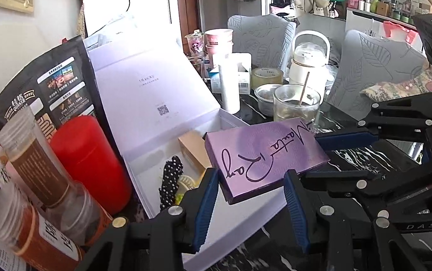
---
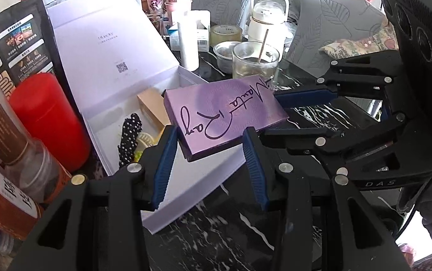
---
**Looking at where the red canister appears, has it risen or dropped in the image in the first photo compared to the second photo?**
Dropped.

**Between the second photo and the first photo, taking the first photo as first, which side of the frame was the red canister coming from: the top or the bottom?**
The bottom.

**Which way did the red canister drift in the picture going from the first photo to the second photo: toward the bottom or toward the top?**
Toward the top.

